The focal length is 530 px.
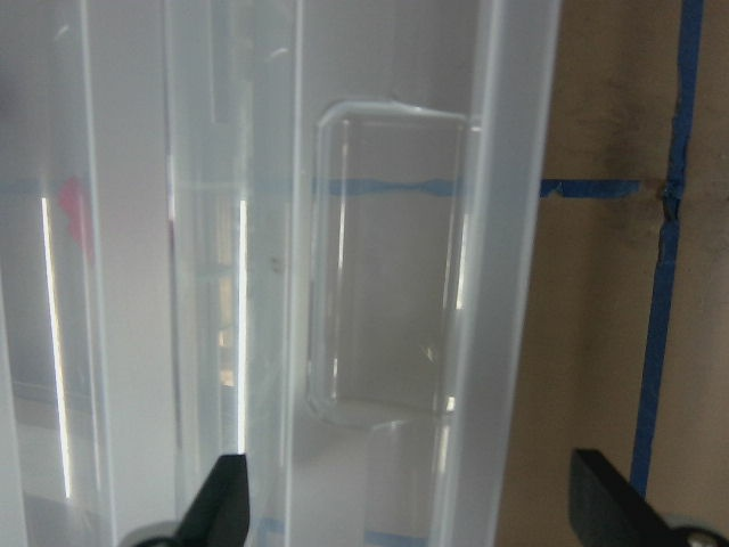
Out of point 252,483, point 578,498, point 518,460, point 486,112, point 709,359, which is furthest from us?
point 518,460

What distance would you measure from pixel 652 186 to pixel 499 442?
17.7 cm

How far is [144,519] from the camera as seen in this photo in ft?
0.777

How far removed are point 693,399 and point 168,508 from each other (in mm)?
286

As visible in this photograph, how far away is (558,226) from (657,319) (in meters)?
0.077

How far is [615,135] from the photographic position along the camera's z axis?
11.12 inches

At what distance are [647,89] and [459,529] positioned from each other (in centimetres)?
23.5

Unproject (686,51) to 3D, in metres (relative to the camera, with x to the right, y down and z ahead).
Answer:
(0.161, -0.112, 0.268)

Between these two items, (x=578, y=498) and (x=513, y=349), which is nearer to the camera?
(x=578, y=498)

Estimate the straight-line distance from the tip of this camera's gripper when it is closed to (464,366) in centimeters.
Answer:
4.5

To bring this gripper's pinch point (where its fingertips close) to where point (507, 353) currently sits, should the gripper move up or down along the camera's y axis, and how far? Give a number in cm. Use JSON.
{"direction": "up", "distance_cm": 3.0}

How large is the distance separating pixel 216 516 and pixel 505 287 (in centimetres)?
11.6

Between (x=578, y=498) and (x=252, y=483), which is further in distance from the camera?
(x=252, y=483)

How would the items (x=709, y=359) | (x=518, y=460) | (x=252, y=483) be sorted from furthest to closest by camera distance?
(x=518, y=460), (x=709, y=359), (x=252, y=483)

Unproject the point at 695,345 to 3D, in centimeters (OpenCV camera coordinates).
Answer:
(18.2, 4.3, 29.5)

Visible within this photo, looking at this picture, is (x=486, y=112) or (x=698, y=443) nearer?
(x=486, y=112)

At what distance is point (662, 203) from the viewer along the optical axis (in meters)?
0.284

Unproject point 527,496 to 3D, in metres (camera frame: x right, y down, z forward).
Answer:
(0.100, 0.144, 0.335)

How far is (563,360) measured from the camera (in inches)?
12.31

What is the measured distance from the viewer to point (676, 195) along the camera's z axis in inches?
11.08

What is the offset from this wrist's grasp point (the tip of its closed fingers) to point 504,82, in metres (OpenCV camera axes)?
(0.034, -0.123, 0.018)

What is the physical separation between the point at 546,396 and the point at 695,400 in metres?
0.082

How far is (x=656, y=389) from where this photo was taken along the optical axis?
0.305 m

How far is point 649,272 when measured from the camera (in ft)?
0.960

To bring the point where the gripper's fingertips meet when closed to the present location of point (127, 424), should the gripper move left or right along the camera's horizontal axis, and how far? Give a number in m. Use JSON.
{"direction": "left", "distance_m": 0.119}

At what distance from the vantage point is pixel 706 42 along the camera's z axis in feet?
0.869

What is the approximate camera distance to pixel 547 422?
0.322m
